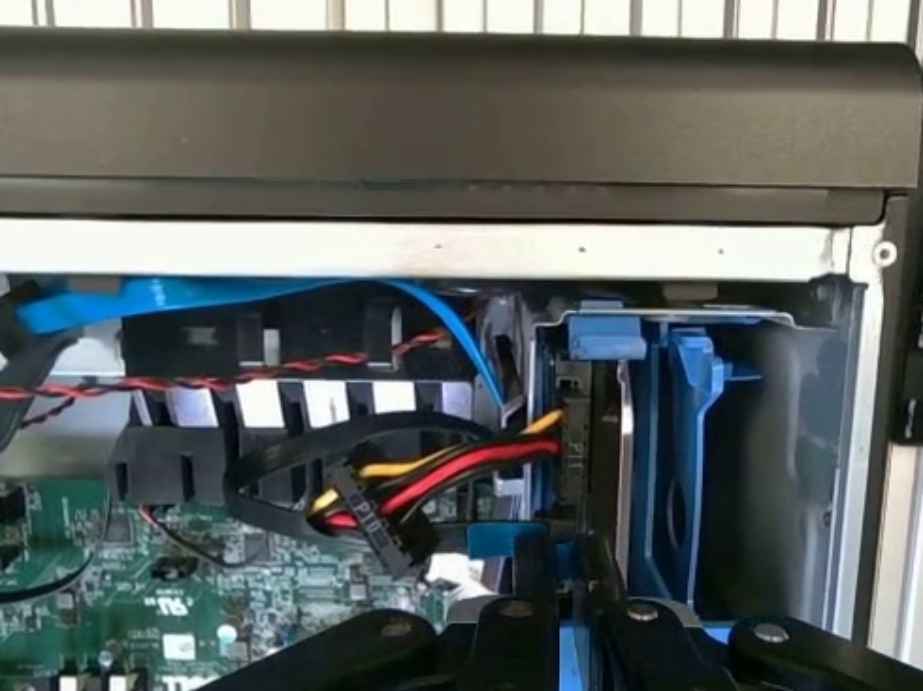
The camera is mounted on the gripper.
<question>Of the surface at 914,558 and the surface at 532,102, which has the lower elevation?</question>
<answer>surface at 914,558</answer>
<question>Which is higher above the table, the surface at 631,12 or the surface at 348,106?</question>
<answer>surface at 348,106</answer>
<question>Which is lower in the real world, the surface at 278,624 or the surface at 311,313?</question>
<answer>surface at 278,624</answer>
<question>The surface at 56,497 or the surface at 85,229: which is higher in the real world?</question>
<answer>surface at 85,229</answer>
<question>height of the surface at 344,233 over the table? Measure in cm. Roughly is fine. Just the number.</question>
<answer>18</answer>
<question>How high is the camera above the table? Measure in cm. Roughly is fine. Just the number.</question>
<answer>32</answer>
